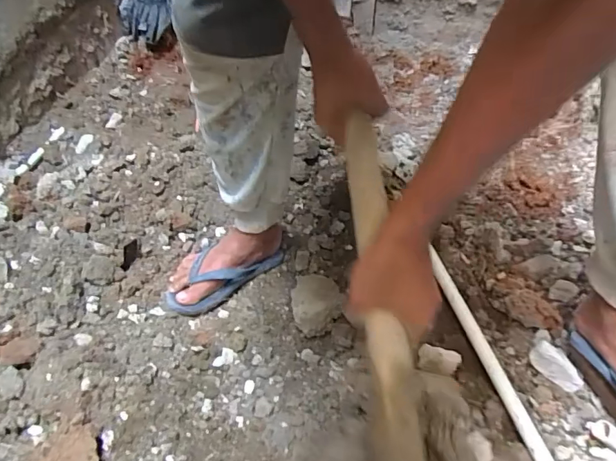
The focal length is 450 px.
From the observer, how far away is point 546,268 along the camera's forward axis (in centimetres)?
79.6

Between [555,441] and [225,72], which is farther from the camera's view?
[555,441]

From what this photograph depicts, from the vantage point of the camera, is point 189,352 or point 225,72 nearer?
point 225,72

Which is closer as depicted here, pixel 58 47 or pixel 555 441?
pixel 555 441

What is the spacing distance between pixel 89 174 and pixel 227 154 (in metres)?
0.468

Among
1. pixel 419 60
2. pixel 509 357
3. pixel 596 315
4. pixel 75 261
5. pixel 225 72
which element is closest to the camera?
pixel 225 72

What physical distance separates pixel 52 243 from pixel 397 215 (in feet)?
2.392

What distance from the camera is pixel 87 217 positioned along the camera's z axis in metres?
0.910

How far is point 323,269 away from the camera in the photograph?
921 millimetres

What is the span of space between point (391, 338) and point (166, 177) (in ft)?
2.393

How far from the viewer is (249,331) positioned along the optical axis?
82.4 cm

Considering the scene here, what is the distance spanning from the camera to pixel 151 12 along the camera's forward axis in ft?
4.613

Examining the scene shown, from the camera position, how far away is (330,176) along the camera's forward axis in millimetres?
997

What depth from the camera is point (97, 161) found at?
1.037 metres

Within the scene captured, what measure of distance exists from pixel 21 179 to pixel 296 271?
0.707m

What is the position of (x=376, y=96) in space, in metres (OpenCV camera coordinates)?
(0.080, -0.156, 0.529)

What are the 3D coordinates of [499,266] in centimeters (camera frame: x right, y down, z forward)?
(34.4, 6.4, 81.6)

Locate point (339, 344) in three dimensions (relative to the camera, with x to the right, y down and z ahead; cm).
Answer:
(5.6, 20.6, 81.7)

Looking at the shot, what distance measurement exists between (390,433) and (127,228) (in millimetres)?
722

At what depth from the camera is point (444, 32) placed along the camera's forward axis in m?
1.458

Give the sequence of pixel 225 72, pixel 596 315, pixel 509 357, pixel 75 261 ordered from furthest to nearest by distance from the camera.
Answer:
pixel 75 261 > pixel 509 357 > pixel 596 315 > pixel 225 72

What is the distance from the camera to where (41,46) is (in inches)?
45.31

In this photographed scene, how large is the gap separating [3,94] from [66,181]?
0.275m
